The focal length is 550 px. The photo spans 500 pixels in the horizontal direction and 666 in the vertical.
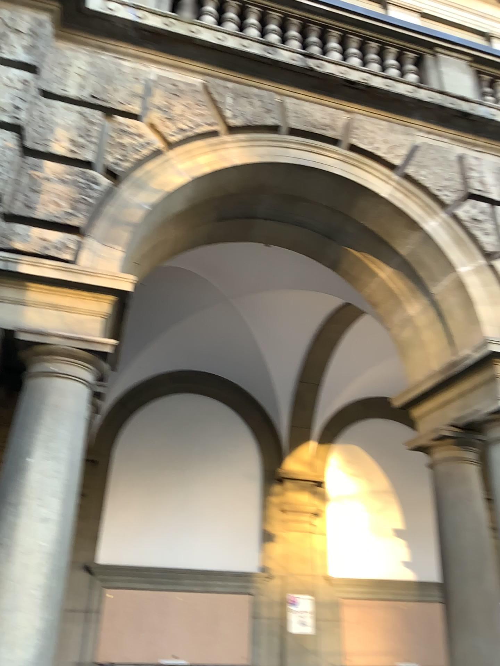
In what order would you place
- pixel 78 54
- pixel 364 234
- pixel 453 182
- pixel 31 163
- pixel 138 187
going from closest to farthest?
pixel 31 163 → pixel 138 187 → pixel 78 54 → pixel 453 182 → pixel 364 234

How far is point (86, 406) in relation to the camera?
9.96 ft

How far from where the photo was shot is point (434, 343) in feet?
14.8

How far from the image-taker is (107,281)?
316 centimetres

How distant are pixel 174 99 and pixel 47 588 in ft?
10.7

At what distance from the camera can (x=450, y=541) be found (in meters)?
4.04

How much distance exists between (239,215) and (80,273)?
186 cm

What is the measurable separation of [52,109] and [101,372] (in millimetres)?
1777

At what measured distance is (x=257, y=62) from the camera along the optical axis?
438 centimetres

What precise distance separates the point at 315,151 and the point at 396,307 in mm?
1536

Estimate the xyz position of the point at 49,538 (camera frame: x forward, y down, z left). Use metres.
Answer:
(2.60, 1.00, 0.94)

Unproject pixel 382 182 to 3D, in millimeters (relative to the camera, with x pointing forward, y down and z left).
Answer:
(4293, -1120, -1040)

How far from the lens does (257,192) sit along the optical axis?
173 inches

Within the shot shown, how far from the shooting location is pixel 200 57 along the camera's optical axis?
167 inches

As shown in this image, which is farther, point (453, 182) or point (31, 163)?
point (453, 182)

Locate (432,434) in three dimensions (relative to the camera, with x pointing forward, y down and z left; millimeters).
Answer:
(4375, 859, -1452)

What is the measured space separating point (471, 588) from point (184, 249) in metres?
3.34

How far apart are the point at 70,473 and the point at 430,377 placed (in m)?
2.87

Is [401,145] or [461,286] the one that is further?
[401,145]

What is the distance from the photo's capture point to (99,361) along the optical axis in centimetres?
313

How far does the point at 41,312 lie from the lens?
10.1ft

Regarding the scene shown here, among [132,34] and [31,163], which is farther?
[132,34]

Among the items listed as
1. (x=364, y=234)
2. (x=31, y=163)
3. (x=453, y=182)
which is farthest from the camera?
(x=364, y=234)
